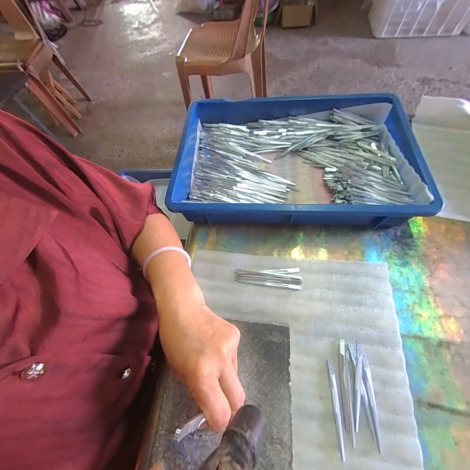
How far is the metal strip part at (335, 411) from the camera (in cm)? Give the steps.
Edge pixels: (329, 360), (344, 462)
True size: about 13.4 cm
Apparent size = sqrt((344 - 329)^2 + (462 - 360)^2) = 103 px
Focal length: about 210 px
Depth = focal length * true size / apparent size = 210 * 13.4 / 103 = 27.3 cm
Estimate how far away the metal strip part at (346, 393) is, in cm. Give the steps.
Edge pixels: (341, 339), (352, 445)
True size: about 14.3 cm
Apparent size = sqrt((352 - 341)^2 + (445 - 339)^2) = 107 px
Depth = focal length * true size / apparent size = 210 * 14.3 / 107 = 28.1 cm
